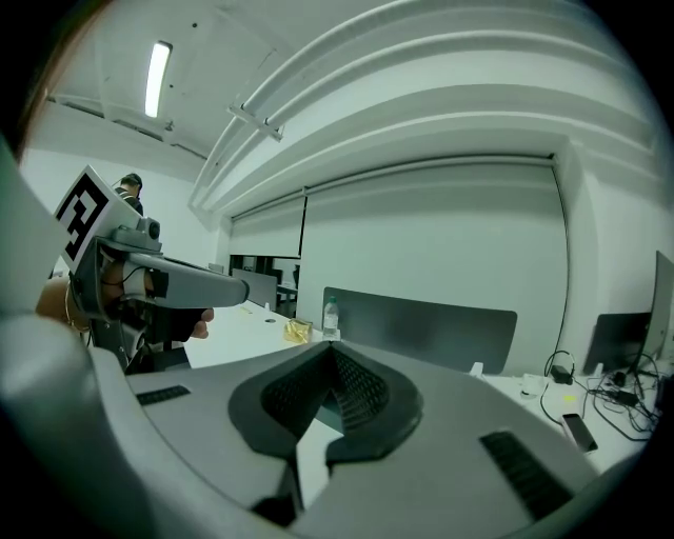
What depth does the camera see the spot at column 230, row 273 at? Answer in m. 2.413 metres
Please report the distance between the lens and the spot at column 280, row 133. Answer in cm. 99.4 centimetres
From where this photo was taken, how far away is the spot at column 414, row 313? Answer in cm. 55.9 centimetres
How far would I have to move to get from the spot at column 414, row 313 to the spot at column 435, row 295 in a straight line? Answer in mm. 294 millimetres
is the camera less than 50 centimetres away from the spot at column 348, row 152 no
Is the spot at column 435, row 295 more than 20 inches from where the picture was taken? yes
